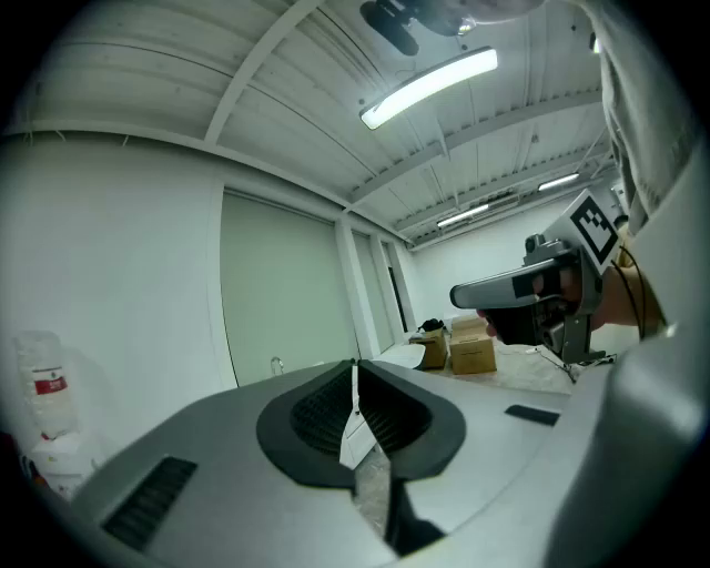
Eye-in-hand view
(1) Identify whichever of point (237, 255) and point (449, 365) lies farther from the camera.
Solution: point (449, 365)
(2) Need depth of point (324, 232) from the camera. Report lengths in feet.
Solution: 7.7
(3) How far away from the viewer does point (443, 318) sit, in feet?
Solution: 16.0
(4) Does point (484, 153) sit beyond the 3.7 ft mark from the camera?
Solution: yes
